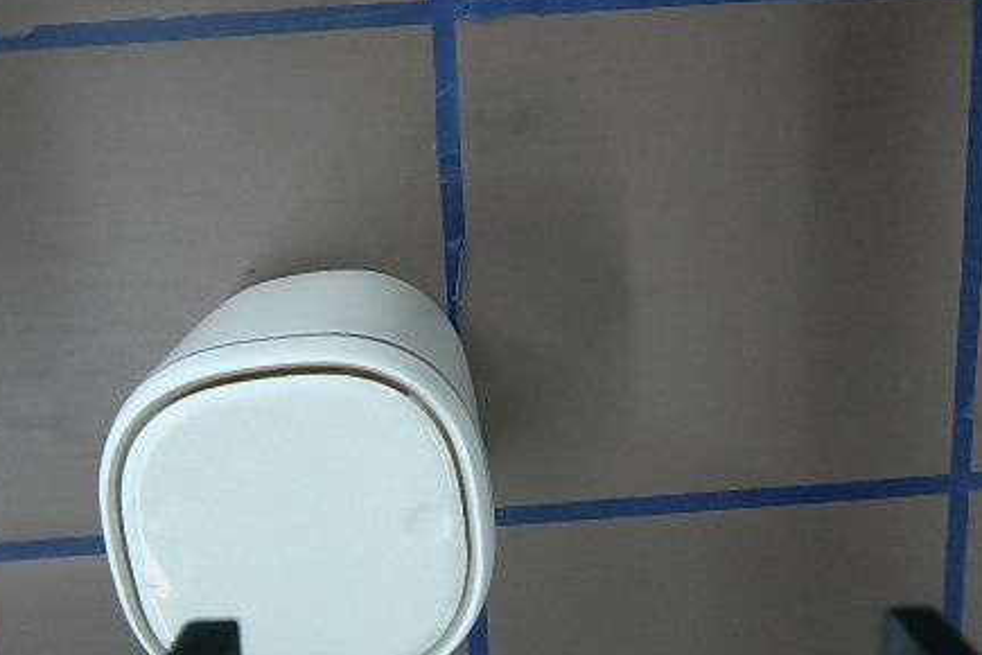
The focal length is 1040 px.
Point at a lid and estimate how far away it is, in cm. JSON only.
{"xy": [287, 500], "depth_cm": 34.1}
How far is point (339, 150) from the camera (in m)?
0.454
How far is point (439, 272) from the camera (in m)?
0.469
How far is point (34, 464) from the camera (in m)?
0.483
